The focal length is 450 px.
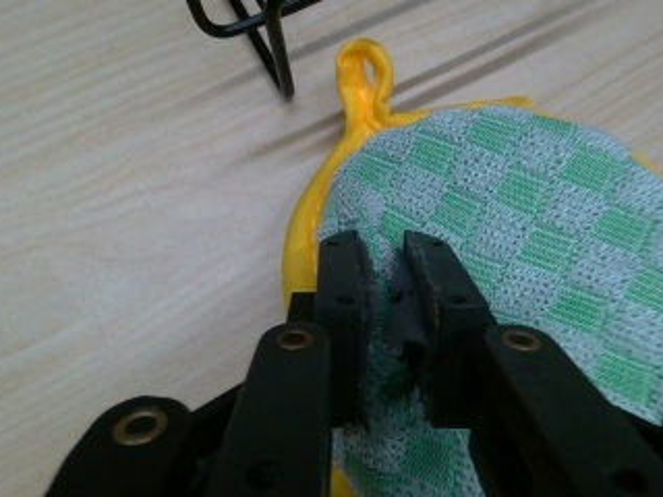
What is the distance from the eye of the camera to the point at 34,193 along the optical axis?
0.145 metres

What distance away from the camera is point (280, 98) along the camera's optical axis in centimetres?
15.2

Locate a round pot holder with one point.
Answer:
(545, 239)

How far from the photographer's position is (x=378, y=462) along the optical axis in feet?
0.279

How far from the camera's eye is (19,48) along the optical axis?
162 millimetres

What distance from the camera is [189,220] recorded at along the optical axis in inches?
5.51

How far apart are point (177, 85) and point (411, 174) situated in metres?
0.096

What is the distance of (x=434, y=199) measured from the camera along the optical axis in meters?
0.102

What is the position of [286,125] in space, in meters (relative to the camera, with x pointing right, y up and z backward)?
(-0.015, 0.041, -0.149)

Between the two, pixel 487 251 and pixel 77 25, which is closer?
pixel 487 251

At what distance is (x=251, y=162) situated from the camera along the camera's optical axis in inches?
5.71

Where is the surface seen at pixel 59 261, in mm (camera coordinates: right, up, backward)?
(-82, -4, -137)

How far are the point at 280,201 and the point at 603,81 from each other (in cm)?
11.7

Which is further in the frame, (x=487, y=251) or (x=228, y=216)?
(x=228, y=216)

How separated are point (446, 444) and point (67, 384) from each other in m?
0.105

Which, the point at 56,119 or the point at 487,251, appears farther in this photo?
the point at 56,119

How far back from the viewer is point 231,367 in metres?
0.126

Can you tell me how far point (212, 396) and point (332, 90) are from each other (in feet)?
0.341
